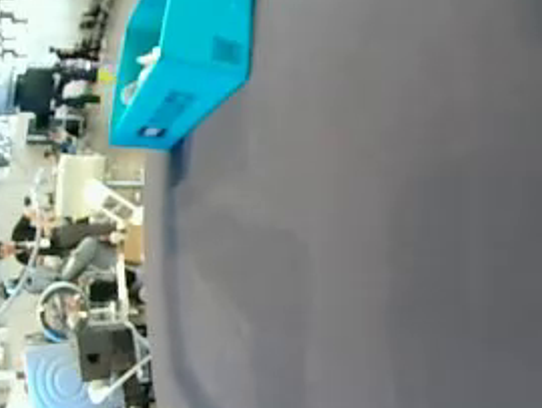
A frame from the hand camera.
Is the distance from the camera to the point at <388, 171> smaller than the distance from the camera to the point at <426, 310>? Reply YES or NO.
NO.
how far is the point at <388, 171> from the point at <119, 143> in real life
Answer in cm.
~63.6 cm
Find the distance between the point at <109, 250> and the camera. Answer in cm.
Its depth is about 360.4 cm.
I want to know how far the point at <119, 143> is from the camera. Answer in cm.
83.1 cm.
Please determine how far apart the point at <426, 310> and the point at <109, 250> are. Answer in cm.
Best guess: 366.7 cm.
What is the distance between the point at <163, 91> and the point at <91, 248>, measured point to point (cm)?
Around 324.1 cm.
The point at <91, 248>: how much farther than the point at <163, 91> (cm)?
by 286.6 cm
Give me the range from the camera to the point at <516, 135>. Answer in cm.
Looks like 25.7 cm.
